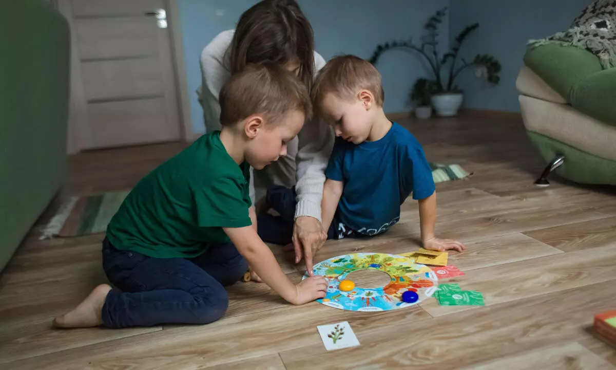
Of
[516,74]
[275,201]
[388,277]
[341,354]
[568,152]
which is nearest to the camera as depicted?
[341,354]

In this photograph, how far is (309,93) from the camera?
3.77 feet

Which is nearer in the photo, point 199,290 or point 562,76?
point 199,290

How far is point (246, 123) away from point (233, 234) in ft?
0.70

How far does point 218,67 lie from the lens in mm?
1351

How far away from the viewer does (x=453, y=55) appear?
397 centimetres

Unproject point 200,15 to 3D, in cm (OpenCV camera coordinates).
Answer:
(-79, -124, 351)

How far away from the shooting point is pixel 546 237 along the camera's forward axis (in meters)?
1.24

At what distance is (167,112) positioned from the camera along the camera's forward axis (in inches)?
146

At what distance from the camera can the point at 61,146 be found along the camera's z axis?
1934 mm

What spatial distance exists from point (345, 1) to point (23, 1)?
2960mm

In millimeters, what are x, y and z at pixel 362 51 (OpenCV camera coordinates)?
(461, -1123, 4035)

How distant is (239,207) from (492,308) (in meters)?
0.51

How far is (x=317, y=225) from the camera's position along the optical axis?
3.78 feet

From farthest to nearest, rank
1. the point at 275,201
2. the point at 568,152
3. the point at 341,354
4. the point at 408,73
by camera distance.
the point at 408,73, the point at 568,152, the point at 275,201, the point at 341,354

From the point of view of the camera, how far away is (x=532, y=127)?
5.93 ft

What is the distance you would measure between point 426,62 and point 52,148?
331 centimetres

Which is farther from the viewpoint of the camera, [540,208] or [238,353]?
[540,208]

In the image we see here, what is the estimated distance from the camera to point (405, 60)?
164 inches

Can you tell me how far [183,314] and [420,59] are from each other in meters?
3.75

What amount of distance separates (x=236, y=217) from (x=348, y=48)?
11.0 feet

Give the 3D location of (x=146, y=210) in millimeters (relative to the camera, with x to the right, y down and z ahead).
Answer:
(-331, 52, 979)

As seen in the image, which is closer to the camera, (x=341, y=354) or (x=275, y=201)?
(x=341, y=354)
